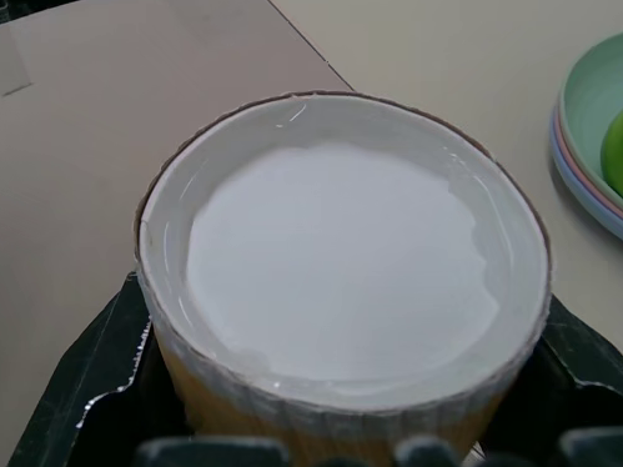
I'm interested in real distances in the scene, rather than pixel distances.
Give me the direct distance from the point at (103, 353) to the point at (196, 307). Around 0.013 m.
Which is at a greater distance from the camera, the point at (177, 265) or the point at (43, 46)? The point at (43, 46).
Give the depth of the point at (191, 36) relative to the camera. Around 0.434 m.
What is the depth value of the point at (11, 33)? Around 0.430 m.
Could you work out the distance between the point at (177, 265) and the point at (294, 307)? Around 0.016 m.
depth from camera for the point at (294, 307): Around 0.063 m.
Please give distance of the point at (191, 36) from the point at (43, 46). Around 0.130 m.
